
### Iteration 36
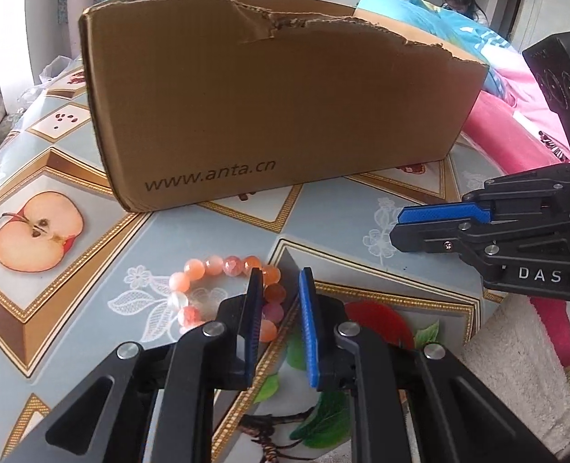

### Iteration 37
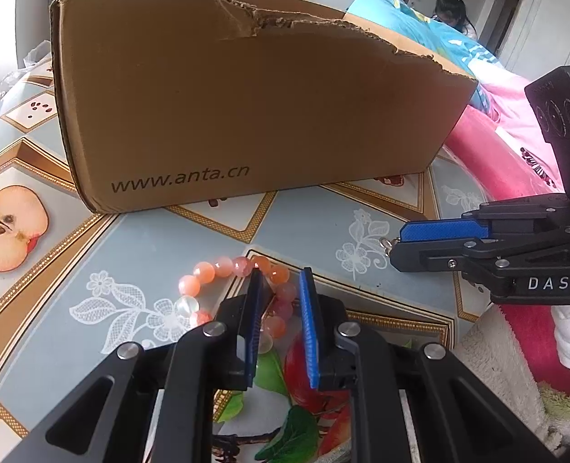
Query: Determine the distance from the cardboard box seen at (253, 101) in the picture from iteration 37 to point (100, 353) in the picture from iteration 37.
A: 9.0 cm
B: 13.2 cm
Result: B
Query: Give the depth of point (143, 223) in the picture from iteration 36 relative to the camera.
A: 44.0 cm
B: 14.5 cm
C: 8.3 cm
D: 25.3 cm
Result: B

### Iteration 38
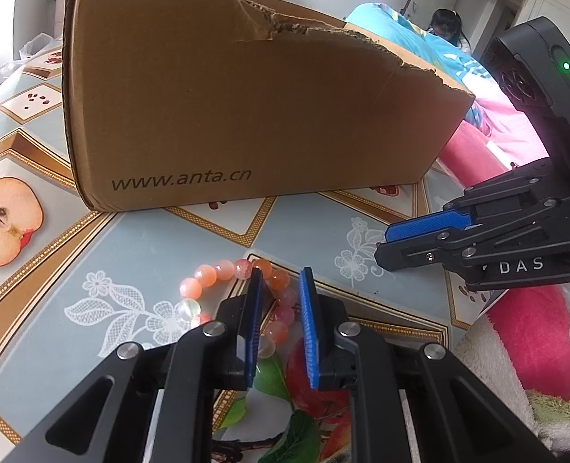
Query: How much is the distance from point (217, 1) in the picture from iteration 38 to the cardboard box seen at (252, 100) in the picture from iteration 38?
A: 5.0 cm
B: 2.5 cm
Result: A
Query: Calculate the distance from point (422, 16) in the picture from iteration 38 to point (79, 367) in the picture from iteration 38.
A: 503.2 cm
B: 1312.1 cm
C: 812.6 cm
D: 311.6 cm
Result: D

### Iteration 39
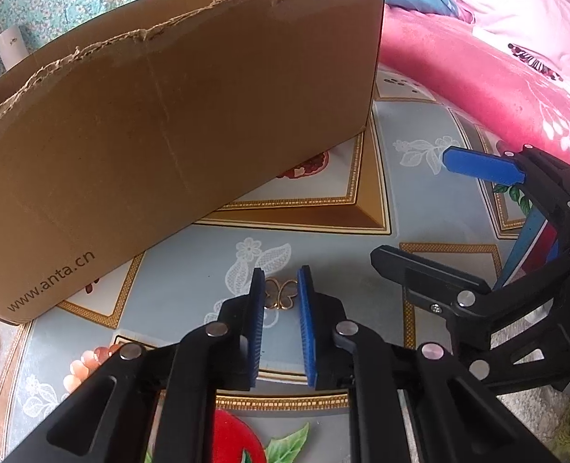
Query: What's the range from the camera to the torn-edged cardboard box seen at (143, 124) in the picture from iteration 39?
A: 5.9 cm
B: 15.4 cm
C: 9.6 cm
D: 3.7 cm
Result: C
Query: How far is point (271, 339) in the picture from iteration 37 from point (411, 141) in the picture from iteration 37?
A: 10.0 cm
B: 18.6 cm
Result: B

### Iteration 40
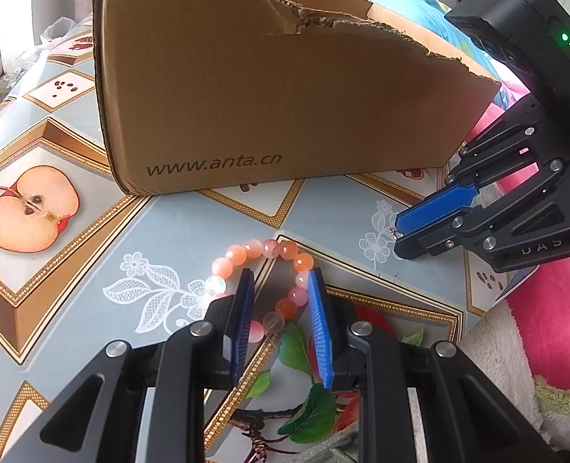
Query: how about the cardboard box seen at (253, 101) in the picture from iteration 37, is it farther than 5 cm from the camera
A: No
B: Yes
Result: B
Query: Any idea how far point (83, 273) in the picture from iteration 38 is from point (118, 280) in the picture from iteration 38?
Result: 1.9 cm.
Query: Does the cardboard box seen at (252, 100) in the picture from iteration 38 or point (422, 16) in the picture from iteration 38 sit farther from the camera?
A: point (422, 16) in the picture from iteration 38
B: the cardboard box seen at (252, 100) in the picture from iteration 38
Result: A
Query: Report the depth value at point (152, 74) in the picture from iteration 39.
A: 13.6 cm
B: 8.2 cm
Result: B
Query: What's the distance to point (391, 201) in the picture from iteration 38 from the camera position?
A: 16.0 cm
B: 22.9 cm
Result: B
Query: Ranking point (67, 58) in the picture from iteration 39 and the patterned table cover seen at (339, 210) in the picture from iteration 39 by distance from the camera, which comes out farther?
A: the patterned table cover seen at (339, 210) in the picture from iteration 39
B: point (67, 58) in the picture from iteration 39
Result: A
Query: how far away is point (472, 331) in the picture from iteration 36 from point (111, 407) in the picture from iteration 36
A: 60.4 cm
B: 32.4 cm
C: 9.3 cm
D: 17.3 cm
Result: D
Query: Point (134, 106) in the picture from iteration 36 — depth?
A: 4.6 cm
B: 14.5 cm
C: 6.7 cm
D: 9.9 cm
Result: D
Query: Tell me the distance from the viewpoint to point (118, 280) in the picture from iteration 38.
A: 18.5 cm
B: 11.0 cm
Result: B
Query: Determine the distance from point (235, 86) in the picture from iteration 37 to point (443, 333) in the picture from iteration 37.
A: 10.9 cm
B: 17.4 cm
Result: B
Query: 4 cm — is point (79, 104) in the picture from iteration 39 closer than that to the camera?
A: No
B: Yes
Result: A
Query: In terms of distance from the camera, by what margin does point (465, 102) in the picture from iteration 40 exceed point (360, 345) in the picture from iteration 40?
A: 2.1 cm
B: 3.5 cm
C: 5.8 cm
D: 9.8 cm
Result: D
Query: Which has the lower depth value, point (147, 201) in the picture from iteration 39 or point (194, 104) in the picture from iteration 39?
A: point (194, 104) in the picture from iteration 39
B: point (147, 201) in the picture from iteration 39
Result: A
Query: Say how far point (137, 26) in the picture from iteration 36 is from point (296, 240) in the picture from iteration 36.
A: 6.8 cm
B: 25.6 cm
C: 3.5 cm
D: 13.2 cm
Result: D
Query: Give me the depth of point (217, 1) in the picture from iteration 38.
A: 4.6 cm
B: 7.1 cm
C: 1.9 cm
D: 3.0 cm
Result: B
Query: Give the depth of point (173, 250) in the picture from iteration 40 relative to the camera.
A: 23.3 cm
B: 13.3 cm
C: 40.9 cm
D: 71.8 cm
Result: B
